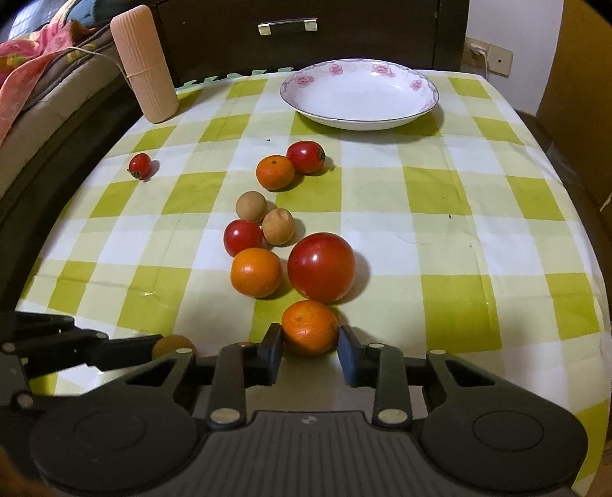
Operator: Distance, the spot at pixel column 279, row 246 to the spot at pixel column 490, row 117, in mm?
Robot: Roughly 321 mm.
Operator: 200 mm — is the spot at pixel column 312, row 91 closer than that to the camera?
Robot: No.
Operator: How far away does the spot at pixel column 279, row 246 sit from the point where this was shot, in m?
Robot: Roughly 0.210 m.
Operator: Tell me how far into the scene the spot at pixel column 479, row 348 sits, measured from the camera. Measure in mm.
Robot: Roughly 153 mm.
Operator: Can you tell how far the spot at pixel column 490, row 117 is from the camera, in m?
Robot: Roughly 0.277 m.
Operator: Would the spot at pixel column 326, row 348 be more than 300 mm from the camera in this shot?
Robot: No.
